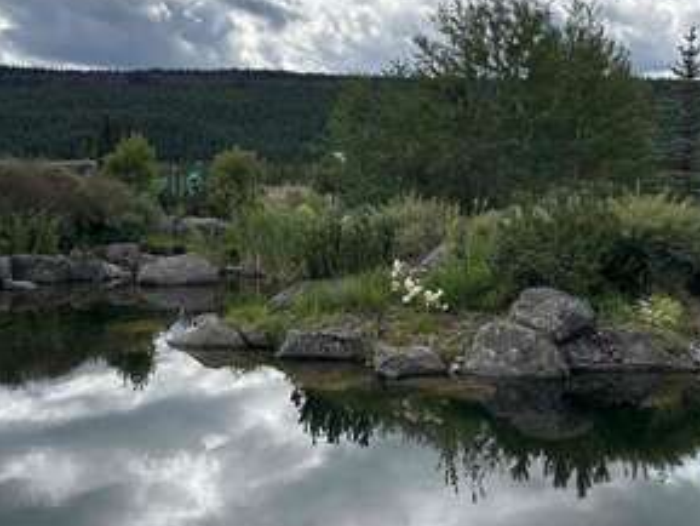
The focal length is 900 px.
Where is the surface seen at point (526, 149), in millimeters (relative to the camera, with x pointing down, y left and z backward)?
(-2941, -4543, -23260)

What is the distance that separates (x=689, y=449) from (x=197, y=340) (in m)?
8.02

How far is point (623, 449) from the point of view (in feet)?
27.8

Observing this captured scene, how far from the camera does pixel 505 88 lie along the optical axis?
77.8ft

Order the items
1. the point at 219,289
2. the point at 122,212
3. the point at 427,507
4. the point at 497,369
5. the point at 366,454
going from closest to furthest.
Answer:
the point at 427,507 < the point at 366,454 < the point at 497,369 < the point at 219,289 < the point at 122,212

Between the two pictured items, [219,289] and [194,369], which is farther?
[219,289]

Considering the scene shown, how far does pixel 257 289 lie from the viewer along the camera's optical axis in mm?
22425

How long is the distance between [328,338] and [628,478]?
6302 millimetres

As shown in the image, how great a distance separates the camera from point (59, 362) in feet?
42.6

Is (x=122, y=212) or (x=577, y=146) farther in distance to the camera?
(x=122, y=212)

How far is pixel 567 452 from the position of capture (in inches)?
331

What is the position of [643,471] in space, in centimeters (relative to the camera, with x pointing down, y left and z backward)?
(175, -248, -781)

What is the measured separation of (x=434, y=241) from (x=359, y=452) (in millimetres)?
9428

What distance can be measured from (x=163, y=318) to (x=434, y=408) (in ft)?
29.8

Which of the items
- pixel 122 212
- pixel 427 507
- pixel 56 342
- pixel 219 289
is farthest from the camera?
pixel 122 212

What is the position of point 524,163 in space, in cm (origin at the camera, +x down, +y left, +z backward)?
(-257, -449, -2332)

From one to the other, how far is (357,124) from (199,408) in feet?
56.4

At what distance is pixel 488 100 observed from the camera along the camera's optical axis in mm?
23722

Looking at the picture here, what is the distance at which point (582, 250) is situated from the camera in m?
13.2

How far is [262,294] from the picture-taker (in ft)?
68.1

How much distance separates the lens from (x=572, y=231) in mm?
13501

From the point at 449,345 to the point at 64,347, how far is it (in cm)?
612

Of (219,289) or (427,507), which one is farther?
(219,289)
